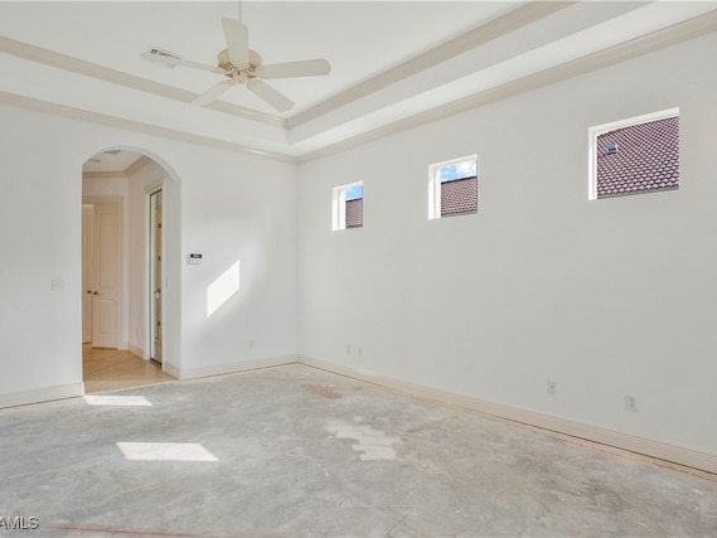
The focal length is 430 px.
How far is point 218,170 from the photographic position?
5.43 m

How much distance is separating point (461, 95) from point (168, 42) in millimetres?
2598

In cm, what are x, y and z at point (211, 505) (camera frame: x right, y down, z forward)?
(-82, 132, 236)

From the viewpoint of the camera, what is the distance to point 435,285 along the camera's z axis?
441cm

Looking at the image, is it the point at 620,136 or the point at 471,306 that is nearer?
the point at 620,136

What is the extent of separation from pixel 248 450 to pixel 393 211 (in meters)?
2.90

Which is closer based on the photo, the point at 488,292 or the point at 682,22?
the point at 682,22

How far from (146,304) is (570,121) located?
19.2 ft

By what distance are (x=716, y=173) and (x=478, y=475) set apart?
247 centimetres

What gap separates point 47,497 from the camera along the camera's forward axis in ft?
7.99

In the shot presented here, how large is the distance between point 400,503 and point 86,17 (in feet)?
13.1

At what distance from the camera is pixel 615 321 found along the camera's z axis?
3189mm

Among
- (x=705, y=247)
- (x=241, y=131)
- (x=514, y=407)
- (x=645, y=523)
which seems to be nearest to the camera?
(x=645, y=523)

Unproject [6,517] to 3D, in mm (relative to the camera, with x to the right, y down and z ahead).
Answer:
(-1859, 1312, 2230)

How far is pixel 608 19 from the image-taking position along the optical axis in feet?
9.15

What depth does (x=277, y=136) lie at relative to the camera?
5438mm

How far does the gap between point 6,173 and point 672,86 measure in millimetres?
5564

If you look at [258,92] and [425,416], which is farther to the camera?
[425,416]

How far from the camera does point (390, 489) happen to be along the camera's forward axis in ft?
8.34

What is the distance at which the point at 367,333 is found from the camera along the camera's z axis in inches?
204

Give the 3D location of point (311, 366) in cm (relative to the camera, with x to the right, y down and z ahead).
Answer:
(-65, 135, 592)

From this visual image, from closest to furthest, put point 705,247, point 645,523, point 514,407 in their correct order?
point 645,523
point 705,247
point 514,407

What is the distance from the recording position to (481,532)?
2.13 m
